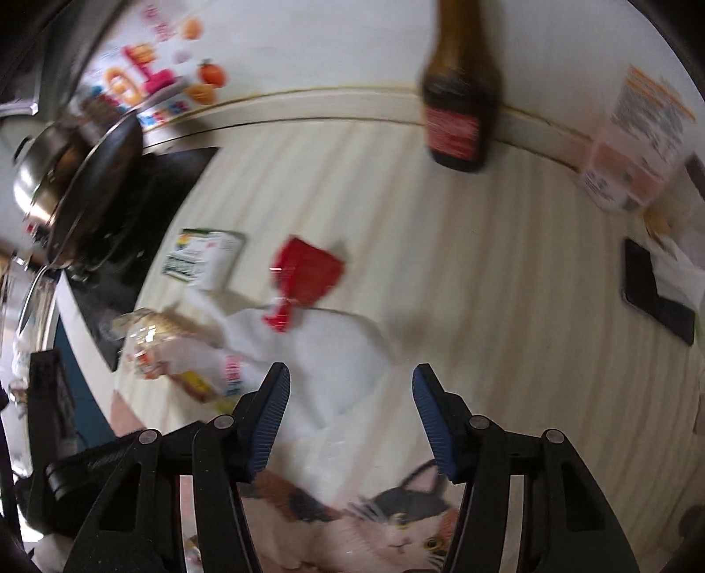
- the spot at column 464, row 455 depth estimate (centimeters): 6
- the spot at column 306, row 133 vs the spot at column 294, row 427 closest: spot at column 294, row 427
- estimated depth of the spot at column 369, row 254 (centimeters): 24
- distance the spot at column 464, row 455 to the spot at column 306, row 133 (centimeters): 37
